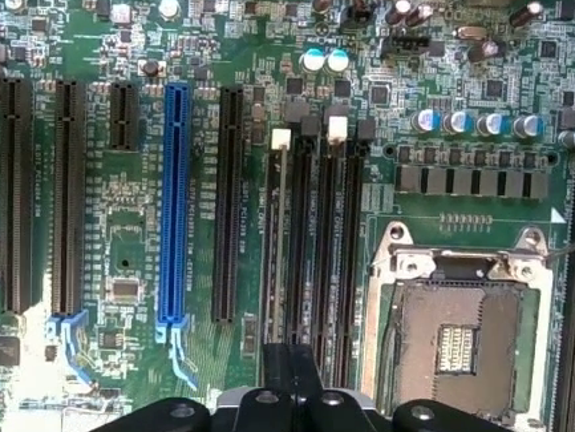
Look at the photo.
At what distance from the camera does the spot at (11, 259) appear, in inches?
7.5
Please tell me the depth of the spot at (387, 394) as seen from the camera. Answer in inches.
8.6
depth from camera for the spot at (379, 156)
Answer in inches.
8.2
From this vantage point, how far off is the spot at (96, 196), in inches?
7.8
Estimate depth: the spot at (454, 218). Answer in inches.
8.4
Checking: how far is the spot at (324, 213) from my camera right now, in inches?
8.1
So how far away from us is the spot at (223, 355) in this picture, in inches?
8.3
